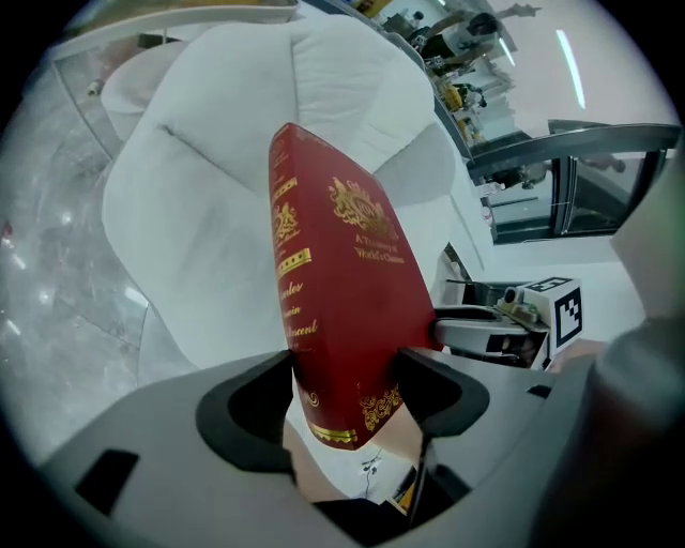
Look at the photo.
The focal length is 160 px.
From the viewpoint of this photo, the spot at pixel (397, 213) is 51.2 centimetres away.
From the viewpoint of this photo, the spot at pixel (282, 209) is 10.6 centimetres away.
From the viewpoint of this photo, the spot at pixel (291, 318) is 9.8 centimetres away.
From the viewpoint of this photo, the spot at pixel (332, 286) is 10.0 centimetres away.
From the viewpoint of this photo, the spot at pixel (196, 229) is 17.3 centimetres away.
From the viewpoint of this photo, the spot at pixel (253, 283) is 26.8 centimetres away.
